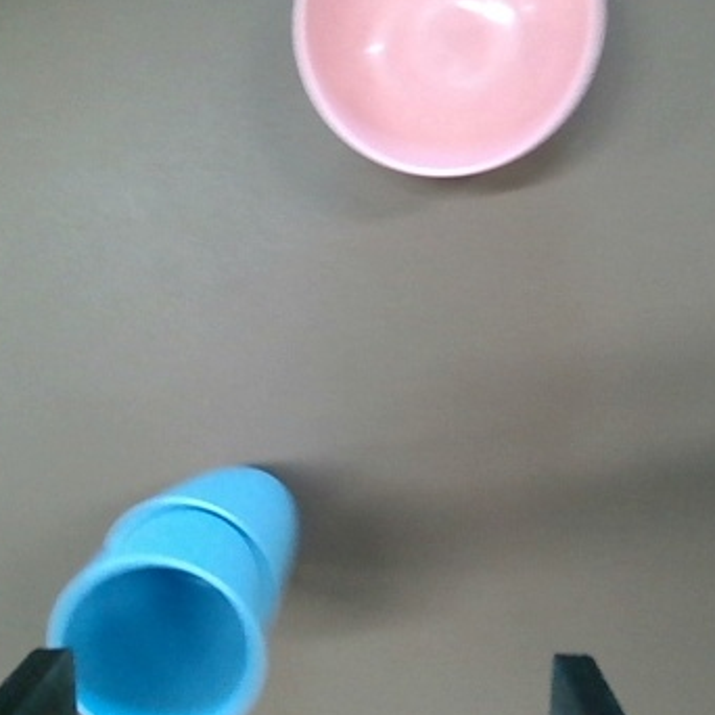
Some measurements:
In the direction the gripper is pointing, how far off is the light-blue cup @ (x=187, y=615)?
20.1 cm
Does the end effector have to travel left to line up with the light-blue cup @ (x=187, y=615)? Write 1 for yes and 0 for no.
1
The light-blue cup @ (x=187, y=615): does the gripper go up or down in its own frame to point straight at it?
down
